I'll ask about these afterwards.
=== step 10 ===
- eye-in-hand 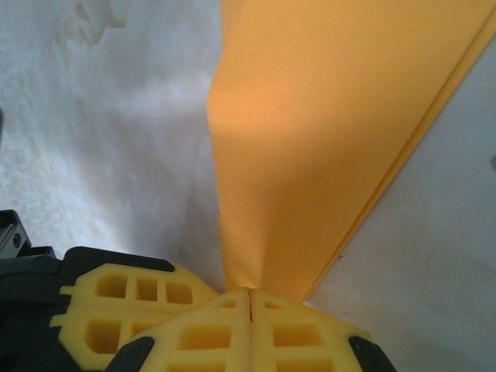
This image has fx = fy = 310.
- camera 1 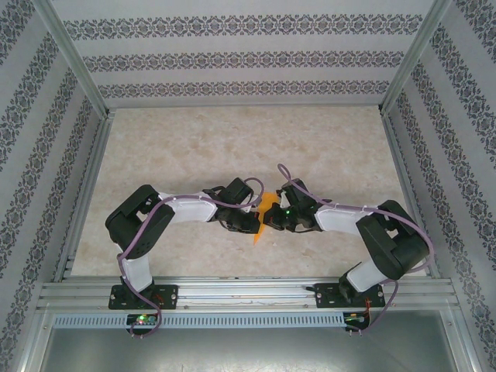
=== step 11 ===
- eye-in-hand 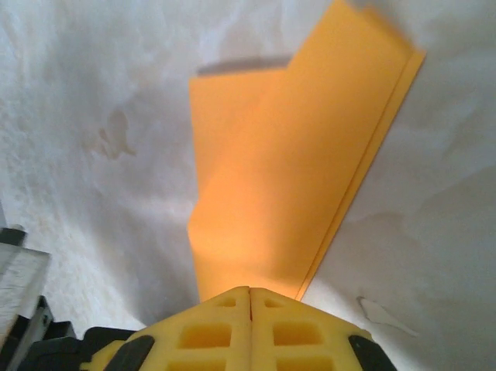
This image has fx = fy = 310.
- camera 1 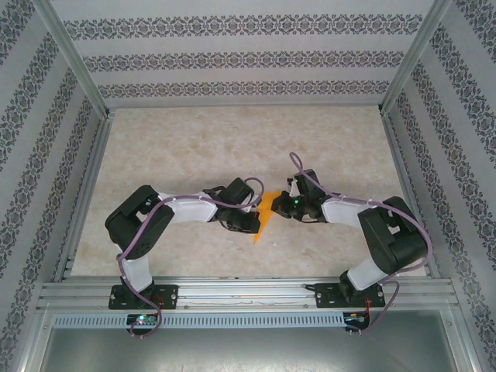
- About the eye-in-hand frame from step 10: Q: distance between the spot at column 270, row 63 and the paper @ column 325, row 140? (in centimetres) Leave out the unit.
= 2.5
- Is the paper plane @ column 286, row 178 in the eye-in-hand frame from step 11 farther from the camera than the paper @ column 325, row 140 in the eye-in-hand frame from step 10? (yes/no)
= Yes.
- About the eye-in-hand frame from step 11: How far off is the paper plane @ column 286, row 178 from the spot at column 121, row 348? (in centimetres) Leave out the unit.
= 6.2
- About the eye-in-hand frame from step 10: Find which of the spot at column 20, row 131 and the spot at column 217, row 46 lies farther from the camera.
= spot at column 20, row 131
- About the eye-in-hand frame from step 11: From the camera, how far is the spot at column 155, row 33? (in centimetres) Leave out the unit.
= 13.1
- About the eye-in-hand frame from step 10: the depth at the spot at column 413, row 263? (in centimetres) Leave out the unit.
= 7.1
